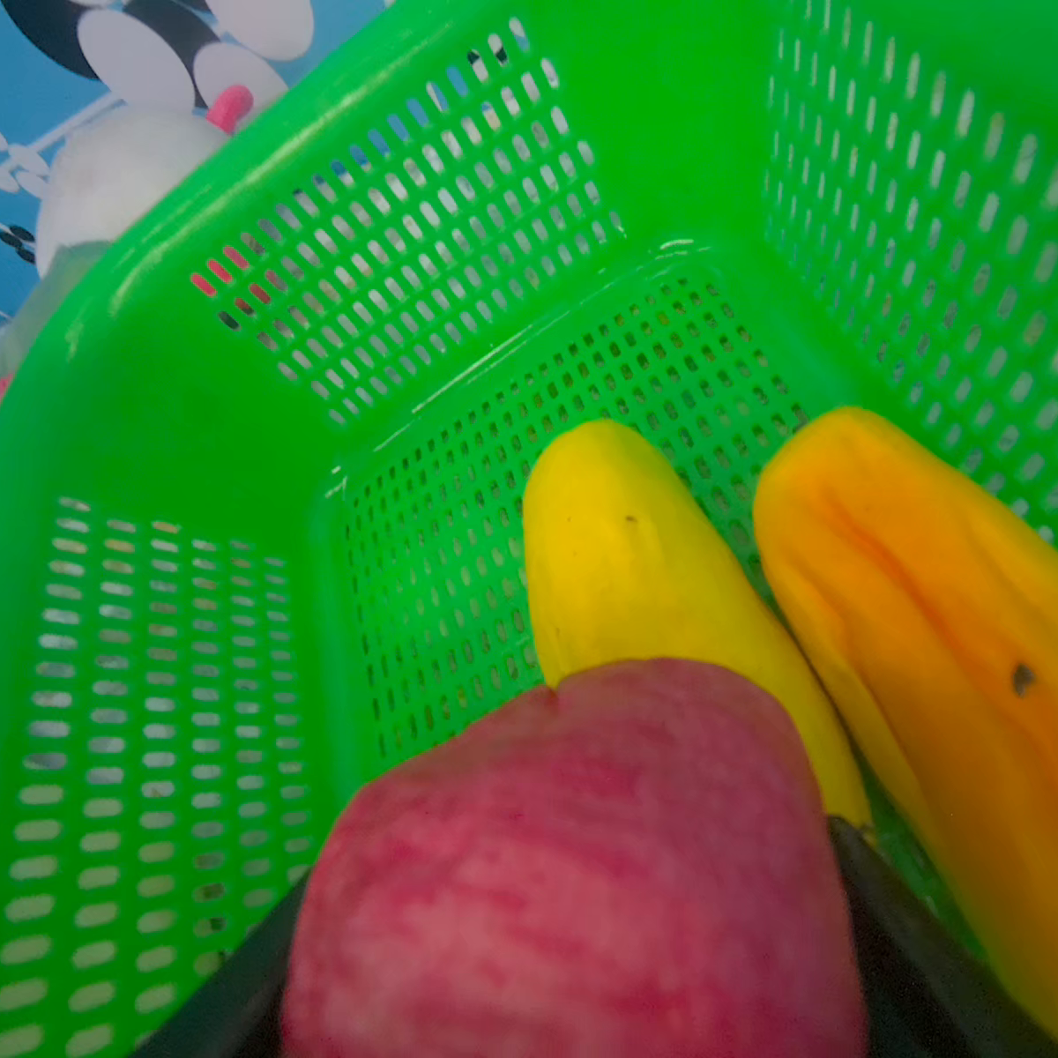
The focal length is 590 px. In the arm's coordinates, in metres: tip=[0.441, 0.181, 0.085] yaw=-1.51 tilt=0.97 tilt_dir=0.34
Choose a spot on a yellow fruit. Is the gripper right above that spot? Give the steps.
Yellow fruit: at (622, 551)
Going straight down, the gripper lands at: (583, 849)
Offset right in the image ≈ 0.001 m
Offset up in the image ≈ 0.056 m
Image right, in the arm's axes = (cos(yaw), sin(yaw)) = (cos(-1.51), sin(-1.51)) = (0.061, -0.998)
Image up, in the arm's axes = (-sin(yaw), cos(yaw)) = (0.998, 0.061)
Move = offset right × image right + offset up × image up = 0.001 × (0.061, -0.998) + 0.056 × (0.998, 0.061) = (0.056, 0.002) m
Goal = tip + move = (0.441, 0.181) + (0.056, 0.002) = (0.497, 0.183) m
Distance to move = √(0.056² + 0.002²) = 0.056 m
Lined up (within 0.02 m)? 0.056 ≥ 0.02, so no
